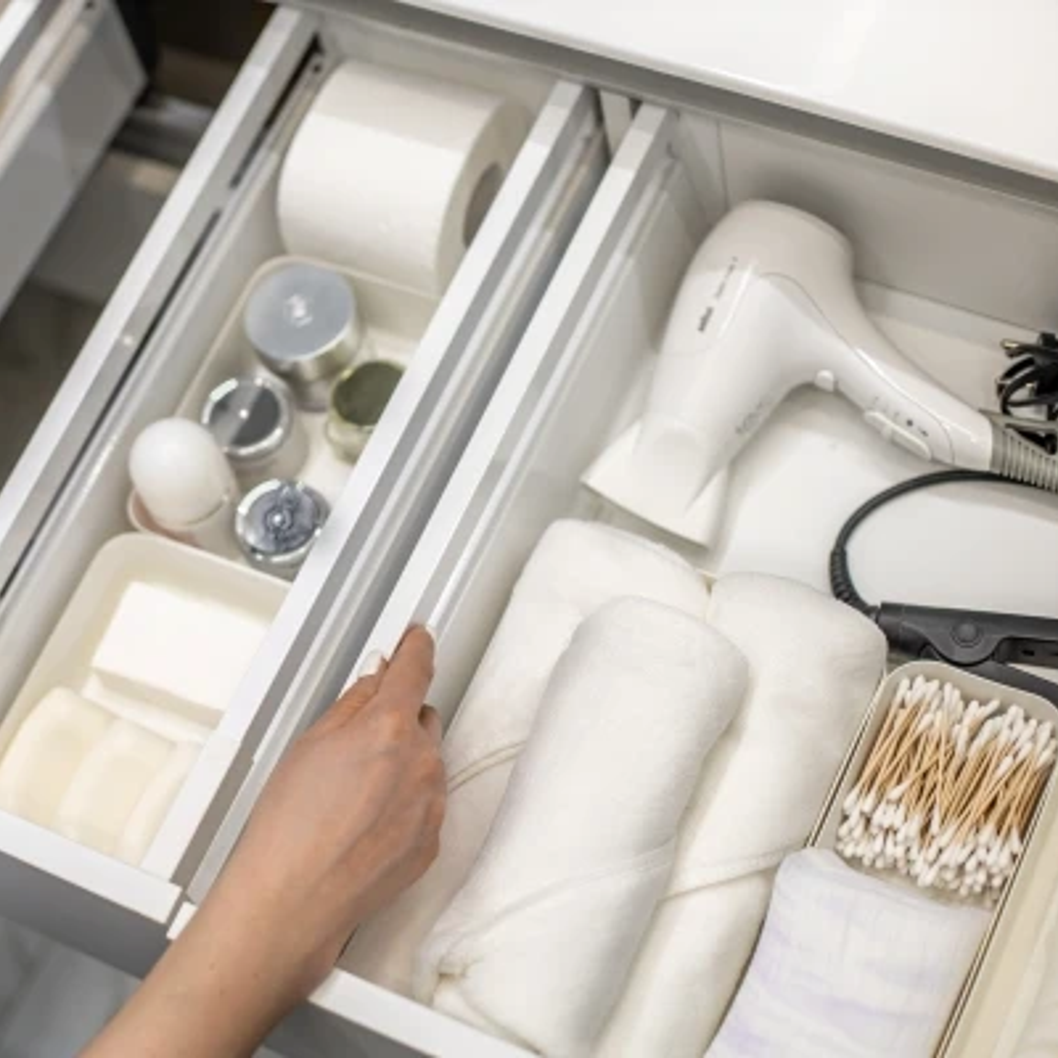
In this image, the depth of the white hair dryer located at column 776, row 350 is roughly 112 centimetres.
The camera sees the roll of toilet paper located at column 395, row 173 at a depth of 117 centimetres.
Pixel column 517, row 477 appears at a camera distance of 111 centimetres.
The range from the camera to the white soap dish located at column 128, row 691 is 115 centimetres.
The camera is separated from the white towel located at column 511, row 712 by 107 centimetres.
As far as I can tell, pixel column 144, row 675 is 115 centimetres from the camera.
